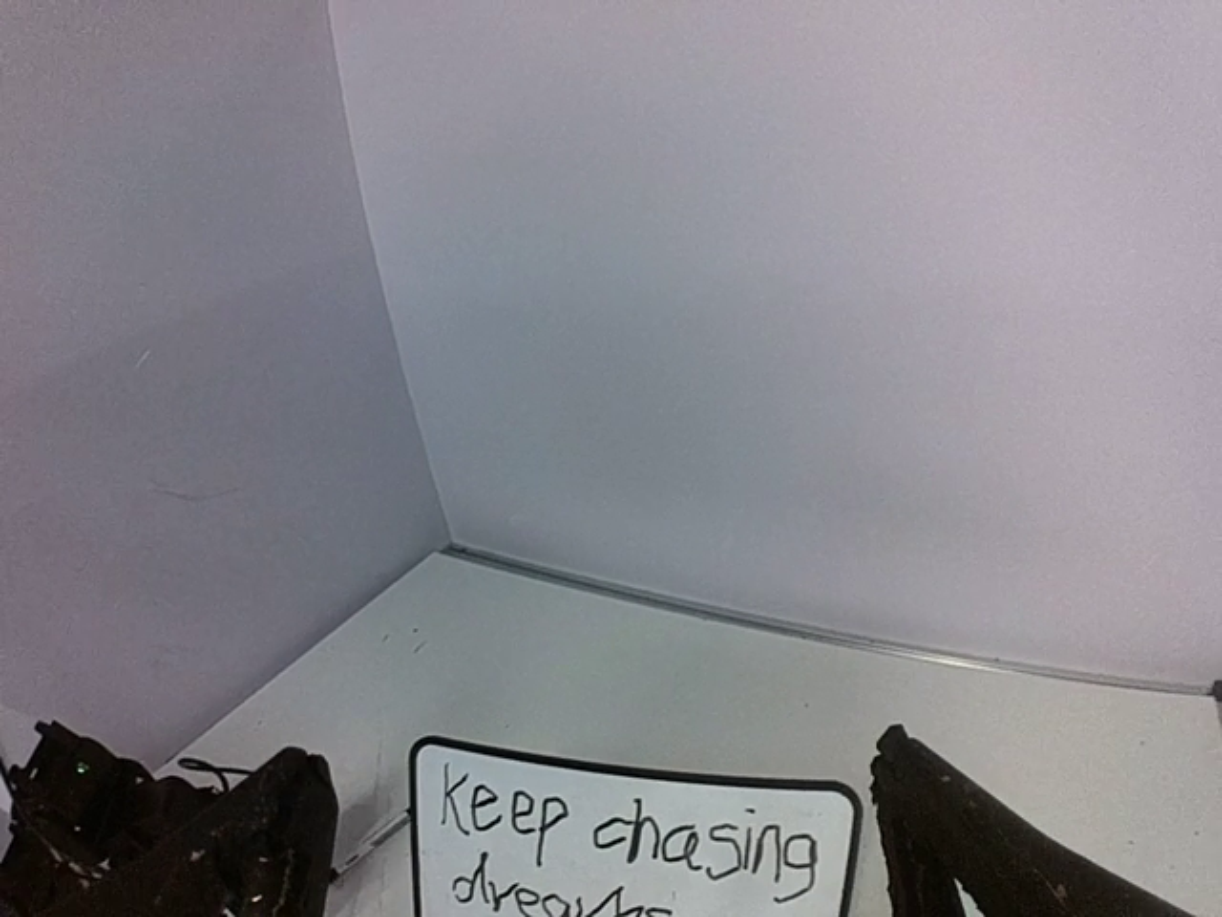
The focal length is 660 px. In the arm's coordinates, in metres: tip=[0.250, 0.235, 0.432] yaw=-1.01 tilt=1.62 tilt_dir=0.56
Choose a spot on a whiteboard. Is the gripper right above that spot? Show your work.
Whiteboard: pixel (520, 835)
Spot straight below the gripper: below the image
Error right in the image ~ -0.100 m
Error up in the image ~ 0.190 m
Image right, in the arm's axes = (cos(yaw), sin(yaw)) = (cos(-1.01), sin(-1.01)) = (0.532, -0.847)
Image up, in the arm's axes = (-sin(yaw), cos(yaw)) = (0.847, 0.532)
Move = error right * image right + error up * image up = -0.100 * (0.532, -0.847) + 0.190 * (0.847, 0.532) = (0.108, 0.186) m
Target = tip + move = (0.250, 0.235) + (0.108, 0.186) = (0.358, 0.421) m
Distance to move = sqrt(0.108**2 + 0.186**2) = 0.215 m
Lined up (within 0.02 m)? 0.215 >= 0.02, so no
